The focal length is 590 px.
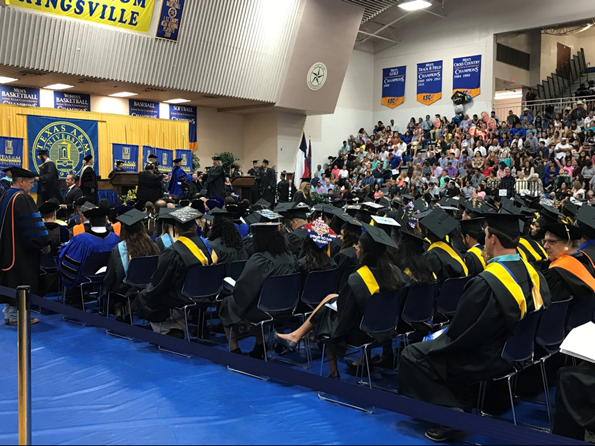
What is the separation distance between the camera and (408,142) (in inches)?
1025

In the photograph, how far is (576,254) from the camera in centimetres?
471

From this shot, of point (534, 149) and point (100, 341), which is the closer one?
point (100, 341)

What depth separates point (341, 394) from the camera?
290 centimetres

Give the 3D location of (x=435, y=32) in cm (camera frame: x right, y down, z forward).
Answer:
(628, -864, 2649)

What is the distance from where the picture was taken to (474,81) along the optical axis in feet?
82.7

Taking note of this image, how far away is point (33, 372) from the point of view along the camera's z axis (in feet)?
16.5

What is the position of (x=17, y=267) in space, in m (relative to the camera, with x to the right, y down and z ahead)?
(-3.09, 0.49, 6.55)

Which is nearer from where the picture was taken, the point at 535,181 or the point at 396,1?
the point at 535,181

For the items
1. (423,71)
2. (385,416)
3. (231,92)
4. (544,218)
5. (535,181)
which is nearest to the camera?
(385,416)

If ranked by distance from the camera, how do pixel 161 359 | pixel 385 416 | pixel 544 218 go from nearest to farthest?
pixel 385 416 → pixel 161 359 → pixel 544 218

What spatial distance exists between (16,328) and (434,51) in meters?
23.8

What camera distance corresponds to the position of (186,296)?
228 inches

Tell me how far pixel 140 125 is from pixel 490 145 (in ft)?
41.0

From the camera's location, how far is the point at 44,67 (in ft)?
51.8

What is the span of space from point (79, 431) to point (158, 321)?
2.30m

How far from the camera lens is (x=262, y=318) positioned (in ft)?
17.7

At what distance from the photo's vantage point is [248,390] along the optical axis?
4657 mm

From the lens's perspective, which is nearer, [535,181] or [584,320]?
[584,320]

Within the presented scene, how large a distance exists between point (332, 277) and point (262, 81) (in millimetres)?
16479

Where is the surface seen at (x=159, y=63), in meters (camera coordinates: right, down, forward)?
(-4.24, -4.91, 18.17)

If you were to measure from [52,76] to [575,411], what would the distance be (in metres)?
16.7

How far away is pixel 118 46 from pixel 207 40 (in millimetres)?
3174
